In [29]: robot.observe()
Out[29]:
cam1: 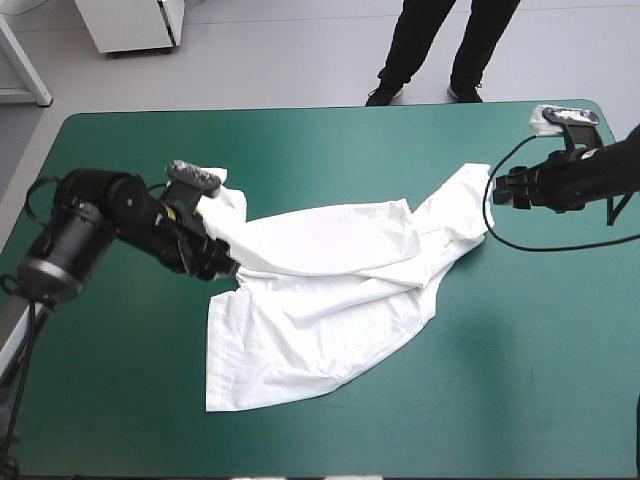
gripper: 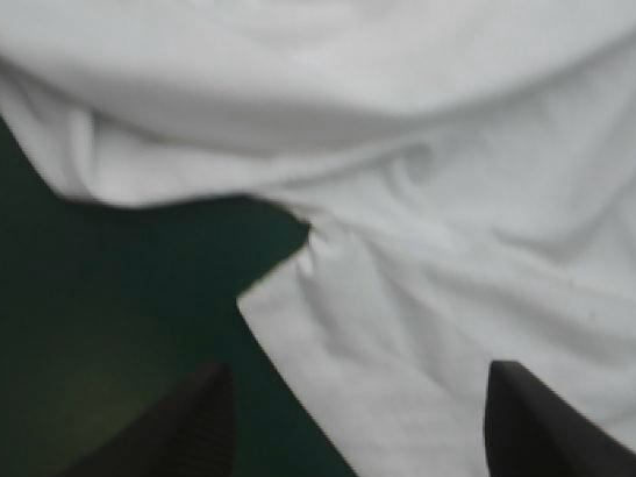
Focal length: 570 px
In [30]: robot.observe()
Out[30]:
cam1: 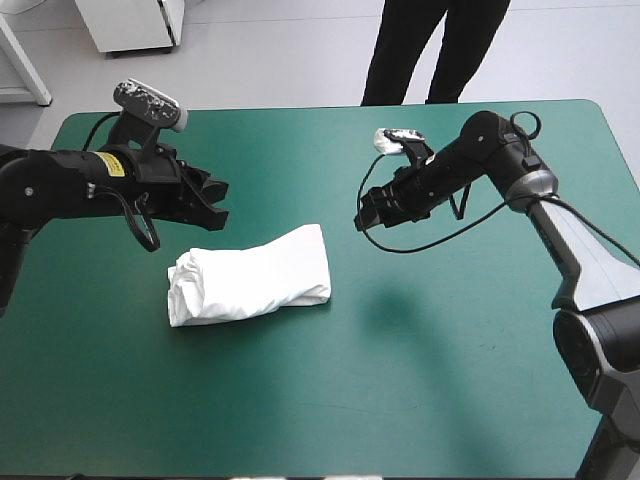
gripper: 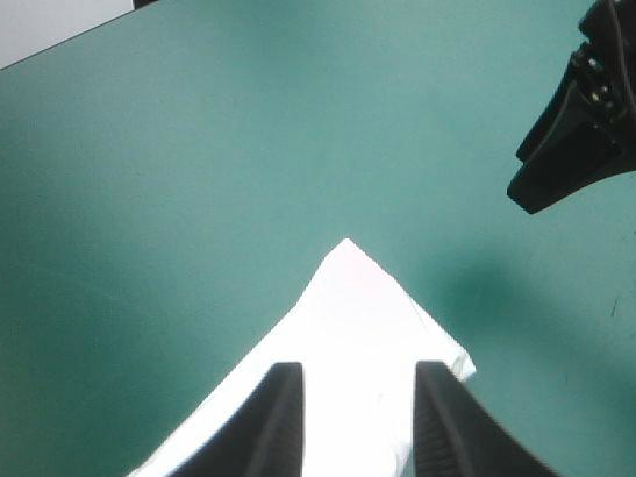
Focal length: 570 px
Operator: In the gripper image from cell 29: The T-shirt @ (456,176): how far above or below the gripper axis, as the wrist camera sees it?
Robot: up by 6 millimeters
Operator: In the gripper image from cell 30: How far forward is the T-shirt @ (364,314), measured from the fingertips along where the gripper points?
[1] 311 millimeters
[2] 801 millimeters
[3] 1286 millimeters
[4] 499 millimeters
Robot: 1
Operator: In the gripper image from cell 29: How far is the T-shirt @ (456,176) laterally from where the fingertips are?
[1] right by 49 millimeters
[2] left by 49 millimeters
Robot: 1
